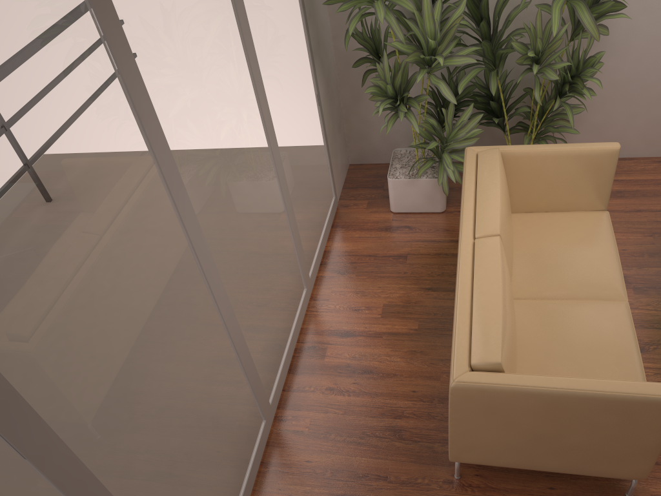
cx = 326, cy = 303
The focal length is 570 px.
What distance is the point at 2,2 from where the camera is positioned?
4.29 feet

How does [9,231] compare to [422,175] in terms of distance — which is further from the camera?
[422,175]

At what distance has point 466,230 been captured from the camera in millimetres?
2917

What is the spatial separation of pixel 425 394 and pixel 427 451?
0.36m

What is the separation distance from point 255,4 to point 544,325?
2.14 meters

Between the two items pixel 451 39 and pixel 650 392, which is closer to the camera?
pixel 650 392

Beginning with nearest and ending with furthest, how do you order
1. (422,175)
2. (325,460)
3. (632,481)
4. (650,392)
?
(650,392) < (632,481) < (325,460) < (422,175)

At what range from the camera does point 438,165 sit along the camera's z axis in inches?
158

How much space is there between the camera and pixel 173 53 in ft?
6.70

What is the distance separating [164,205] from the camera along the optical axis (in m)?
2.02

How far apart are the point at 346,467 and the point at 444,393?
70cm

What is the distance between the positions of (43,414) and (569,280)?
8.65 feet

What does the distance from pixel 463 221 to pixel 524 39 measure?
1.85m

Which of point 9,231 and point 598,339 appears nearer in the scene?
point 9,231

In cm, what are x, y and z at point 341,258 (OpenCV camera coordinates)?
(11, -33, 413)

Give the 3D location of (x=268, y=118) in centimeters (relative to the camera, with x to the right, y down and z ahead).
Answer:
(-30, -96, 297)

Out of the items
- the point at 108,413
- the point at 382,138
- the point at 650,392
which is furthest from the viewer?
the point at 382,138

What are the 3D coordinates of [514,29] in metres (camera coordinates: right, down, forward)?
(1.30, -1.89, 3.93)

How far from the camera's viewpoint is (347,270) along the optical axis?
4.03 m

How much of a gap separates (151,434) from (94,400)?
36 cm

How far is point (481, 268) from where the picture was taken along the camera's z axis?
267 cm

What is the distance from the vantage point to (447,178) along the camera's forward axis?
14.4 feet

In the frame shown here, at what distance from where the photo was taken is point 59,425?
1543mm
